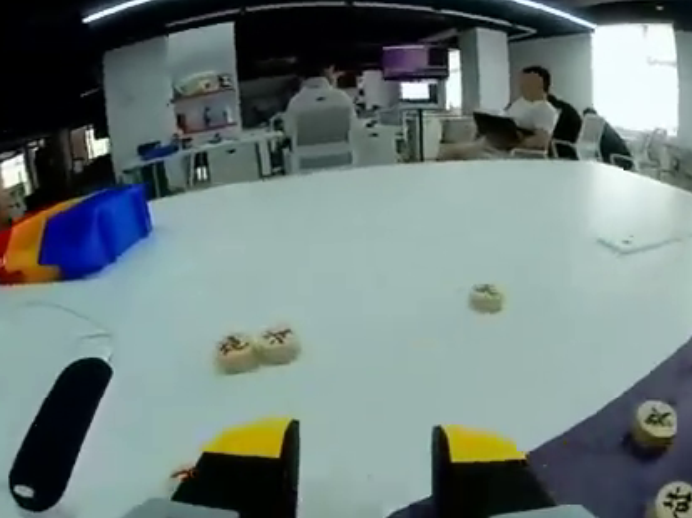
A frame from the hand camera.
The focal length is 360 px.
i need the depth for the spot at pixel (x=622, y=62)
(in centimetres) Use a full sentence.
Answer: The range from the camera to the spot at pixel (x=622, y=62) is 331.8 cm.
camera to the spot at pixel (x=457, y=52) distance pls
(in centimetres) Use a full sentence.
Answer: The spot at pixel (x=457, y=52) sits 570.7 cm from the camera.
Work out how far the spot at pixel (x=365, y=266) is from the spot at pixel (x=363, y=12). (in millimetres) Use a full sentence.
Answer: The distance from the spot at pixel (x=365, y=266) to the spot at pixel (x=363, y=12) is 5685 mm.
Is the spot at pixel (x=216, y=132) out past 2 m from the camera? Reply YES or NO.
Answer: YES
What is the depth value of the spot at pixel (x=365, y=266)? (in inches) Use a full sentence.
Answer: From the viewpoint of this photo, the spot at pixel (x=365, y=266) is 12.7 in away.
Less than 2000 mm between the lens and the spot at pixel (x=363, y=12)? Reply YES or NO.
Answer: NO
